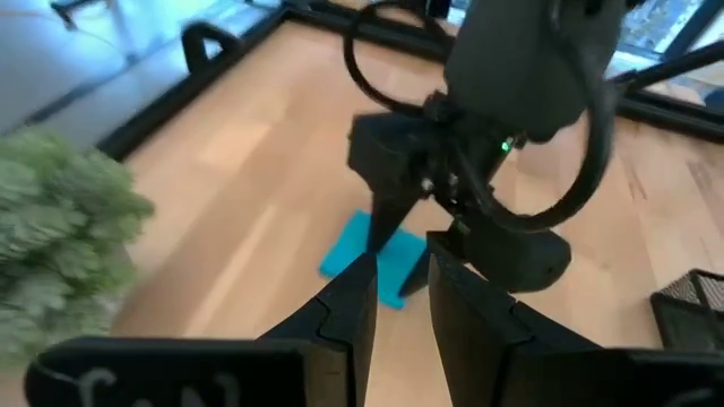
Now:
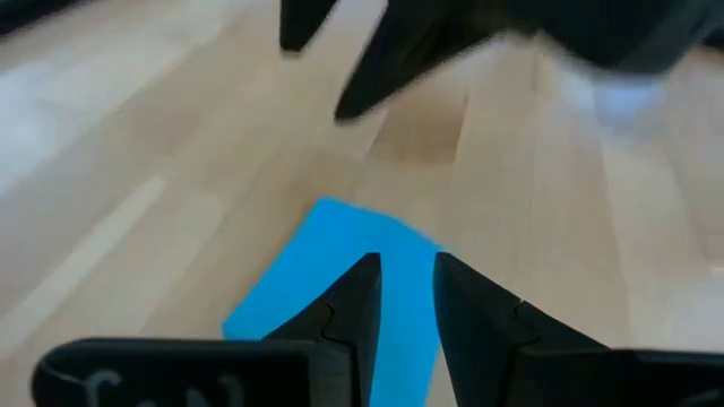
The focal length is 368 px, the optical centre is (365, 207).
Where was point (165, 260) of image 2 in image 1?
[287, 244]
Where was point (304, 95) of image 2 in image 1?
[341, 152]
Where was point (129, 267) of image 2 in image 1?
[271, 248]
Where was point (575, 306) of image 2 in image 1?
hidden
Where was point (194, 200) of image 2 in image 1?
[293, 215]
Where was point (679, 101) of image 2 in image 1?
[576, 145]
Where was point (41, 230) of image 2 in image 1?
[226, 231]
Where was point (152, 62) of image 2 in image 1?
[251, 134]
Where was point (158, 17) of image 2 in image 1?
[246, 102]
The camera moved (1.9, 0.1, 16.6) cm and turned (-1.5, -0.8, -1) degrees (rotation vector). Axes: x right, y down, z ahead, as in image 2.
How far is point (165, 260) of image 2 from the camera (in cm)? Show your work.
Same point in image 1: (287, 244)
Lens distortion: small
Corrected for the turn = (287, 244) rotated by (1.5, 0.8, 1) degrees = (292, 233)
Parallax in x = 292 - 165 = 127 px
Pixels from centre = 292 - 365 = -73 px
Depth = (focal length × move right - pixels from centre × move ahead) / parallax = (368 × 1.9 - (-73) × 16.6) / 127 = (699.2 - (-1211.8)) / 127 = 1911 / 127 = 15.0 cm
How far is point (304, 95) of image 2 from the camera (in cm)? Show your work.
Same point in image 1: (341, 152)
Lens distortion: small
Corrected for the turn = (341, 152) rotated by (1.5, 0.8, 1) degrees = (347, 142)
Parallax in y = 142 - 95 = 47 px
Pixels from centre = 142 - 207 = -65 px
Depth = (focal length × move down - pixels from centre × move ahead) / parallax = (368 × 0.1 - (-65) × 16.6) / 47 = (36.8 - (-1079)) / 47 = 1115.8 / 47 = 23.7 cm
